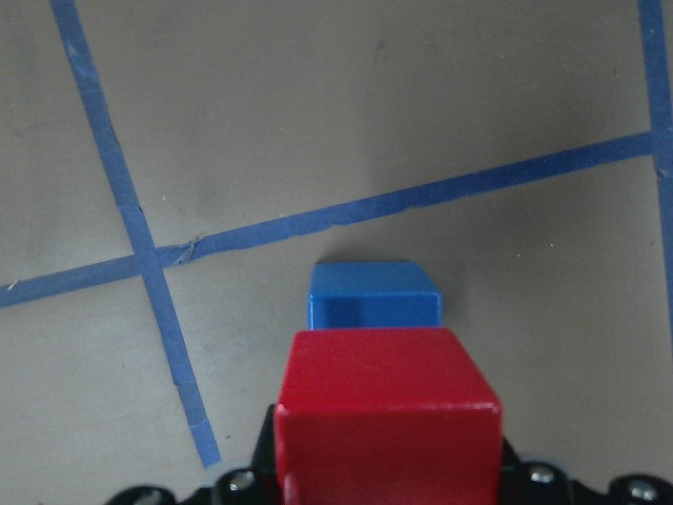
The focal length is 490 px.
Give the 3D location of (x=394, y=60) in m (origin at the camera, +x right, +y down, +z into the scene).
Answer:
(0.024, -0.081, 0.205)

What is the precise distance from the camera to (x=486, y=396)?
11.9 cm

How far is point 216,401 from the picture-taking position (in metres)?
0.237

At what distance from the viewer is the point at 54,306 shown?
22.6 centimetres

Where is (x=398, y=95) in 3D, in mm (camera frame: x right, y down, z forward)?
(25, -67, 208)

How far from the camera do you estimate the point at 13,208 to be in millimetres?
216

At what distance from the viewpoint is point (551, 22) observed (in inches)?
7.98

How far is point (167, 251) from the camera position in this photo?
0.725ft

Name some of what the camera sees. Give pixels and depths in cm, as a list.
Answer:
- red block (384,422): 11.7 cm
- blue block (373,296): 17.6 cm

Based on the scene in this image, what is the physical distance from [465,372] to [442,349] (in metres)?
0.013

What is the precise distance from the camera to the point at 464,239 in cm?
22.2

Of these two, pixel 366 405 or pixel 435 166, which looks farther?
pixel 435 166

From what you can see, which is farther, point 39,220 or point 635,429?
point 635,429

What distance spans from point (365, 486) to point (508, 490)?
3.4 centimetres

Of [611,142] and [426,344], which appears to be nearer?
[426,344]

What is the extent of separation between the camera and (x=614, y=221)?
22.1 cm

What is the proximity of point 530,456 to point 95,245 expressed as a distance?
0.232 m

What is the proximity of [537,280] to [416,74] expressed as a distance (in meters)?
0.108
